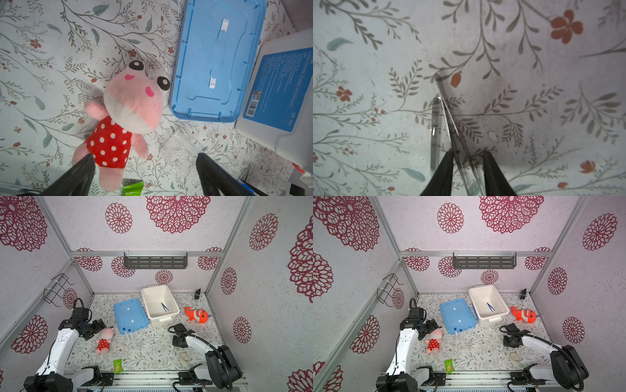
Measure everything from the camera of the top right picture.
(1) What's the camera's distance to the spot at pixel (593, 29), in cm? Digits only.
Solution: 6.9
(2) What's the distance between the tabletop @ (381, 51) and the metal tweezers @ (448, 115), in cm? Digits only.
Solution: 7.1
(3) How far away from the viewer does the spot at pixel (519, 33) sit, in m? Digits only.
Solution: 0.074
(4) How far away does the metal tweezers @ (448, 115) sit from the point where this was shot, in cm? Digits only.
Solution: 9.2
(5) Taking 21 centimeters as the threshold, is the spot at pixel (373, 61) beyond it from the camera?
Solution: Nope
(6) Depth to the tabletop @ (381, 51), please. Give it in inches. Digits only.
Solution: 3.4
